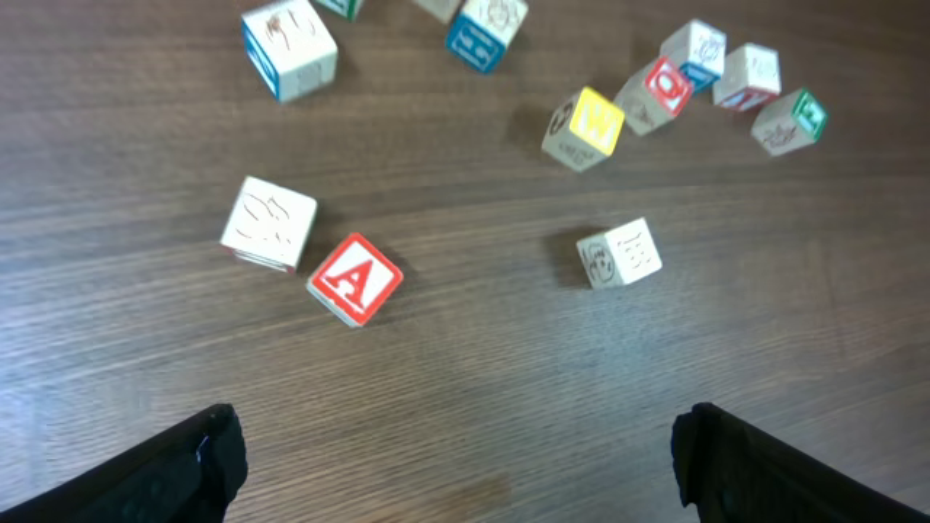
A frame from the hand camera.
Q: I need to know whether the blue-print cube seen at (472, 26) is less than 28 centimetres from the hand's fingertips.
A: Yes
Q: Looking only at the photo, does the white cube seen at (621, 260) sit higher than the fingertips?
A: Yes
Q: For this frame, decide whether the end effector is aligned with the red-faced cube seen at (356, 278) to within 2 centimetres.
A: No
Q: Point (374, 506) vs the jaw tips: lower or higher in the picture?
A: Lower
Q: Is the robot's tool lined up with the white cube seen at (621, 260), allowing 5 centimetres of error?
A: No
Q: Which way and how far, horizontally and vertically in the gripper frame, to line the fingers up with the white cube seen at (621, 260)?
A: Right: 8.4 centimetres; down: 3.8 centimetres
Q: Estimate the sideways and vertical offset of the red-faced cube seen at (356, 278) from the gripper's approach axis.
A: Left: 4.6 centimetres; down: 2.2 centimetres
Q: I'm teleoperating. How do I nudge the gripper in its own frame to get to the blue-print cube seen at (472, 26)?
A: Right: 0.4 centimetres; up: 7.5 centimetres; forward: 20.5 centimetres
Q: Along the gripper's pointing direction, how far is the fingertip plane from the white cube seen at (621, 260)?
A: 15.6 centimetres
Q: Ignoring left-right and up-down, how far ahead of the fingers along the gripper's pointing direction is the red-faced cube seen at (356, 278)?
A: 10.7 centimetres
